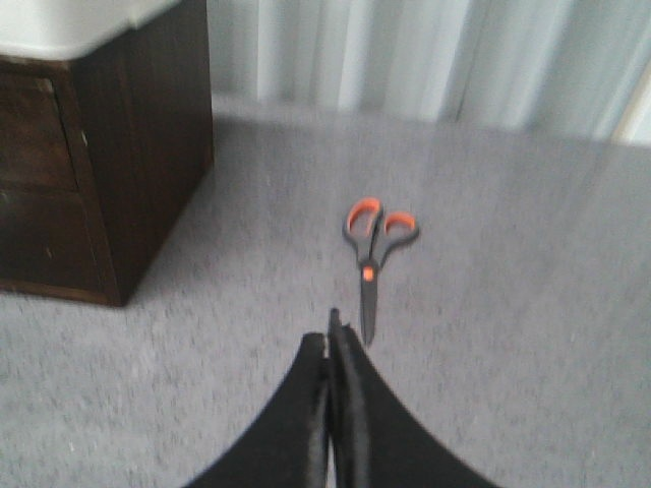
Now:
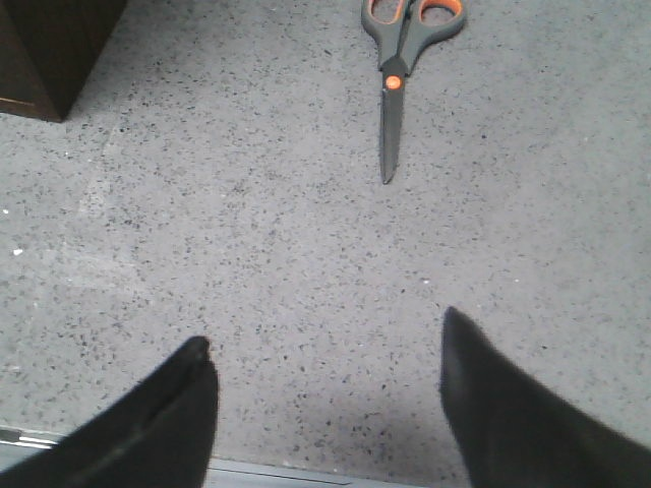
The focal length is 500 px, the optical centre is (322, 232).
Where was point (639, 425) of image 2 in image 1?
out of view
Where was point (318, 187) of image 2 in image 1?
hidden
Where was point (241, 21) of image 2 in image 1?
[256, 237]
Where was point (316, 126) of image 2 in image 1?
[312, 306]
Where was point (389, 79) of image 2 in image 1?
[365, 272]
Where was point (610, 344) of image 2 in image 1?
[558, 470]
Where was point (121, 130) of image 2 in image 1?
[165, 314]
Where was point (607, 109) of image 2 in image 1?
[533, 290]
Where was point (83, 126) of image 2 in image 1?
[138, 312]
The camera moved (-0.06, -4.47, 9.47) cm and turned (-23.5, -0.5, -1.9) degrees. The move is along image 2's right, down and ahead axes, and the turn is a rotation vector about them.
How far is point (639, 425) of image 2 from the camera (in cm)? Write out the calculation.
In image 1: out of view, so can't triangulate
Estimated depth ~ 25.5 cm
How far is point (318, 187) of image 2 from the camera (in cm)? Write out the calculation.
In image 1: hidden, so can't triangulate
Estimated depth ~ 30.3 cm
